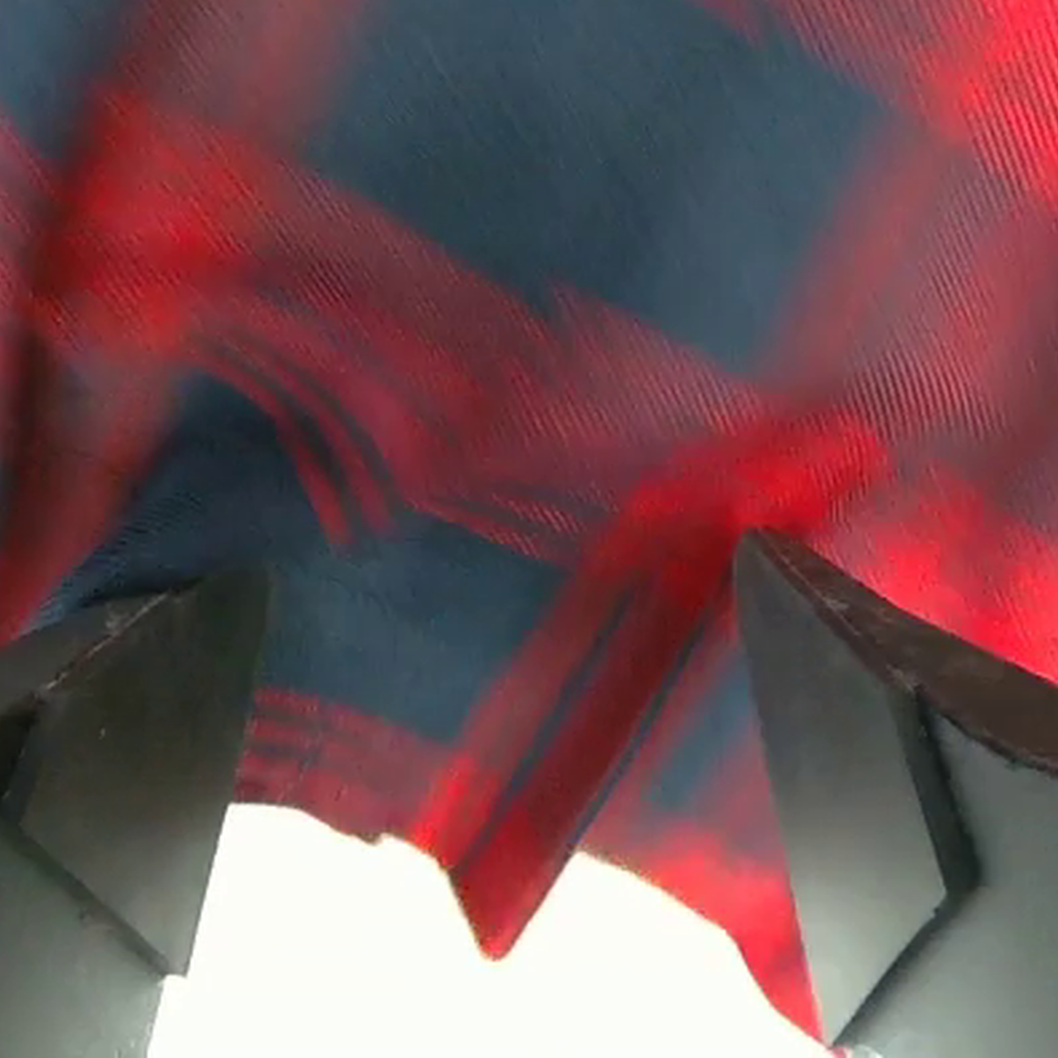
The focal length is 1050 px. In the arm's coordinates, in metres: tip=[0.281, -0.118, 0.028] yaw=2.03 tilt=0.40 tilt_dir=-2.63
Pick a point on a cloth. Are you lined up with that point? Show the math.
Cloth: at (454, 199)
Where the gripper would land: (499, 544)
Gap right in the image ≈ -0.004 m
Gap up in the image ≈ 0.050 m
Image right, in the arm's axes = (cos(yaw), sin(yaw)) = (cos(2.03), sin(2.03)) = (-0.443, 0.896)
Image up, in the arm's axes = (-sin(yaw), cos(yaw)) = (-0.896, -0.443)
Move = gap right · image right + gap up · image up = -0.004 · (-0.443, 0.896) + 0.050 · (-0.896, -0.443) = (-0.043, -0.026) m
Goal = tip + move = (0.281, -0.118) + (-0.043, -0.026) = (0.238, -0.144) m
Length of the move = √((-0.043)² + (-0.026)²) = 0.050 m
Lined up (within 0.02 m)? 0.050 ≥ 0.02, so no
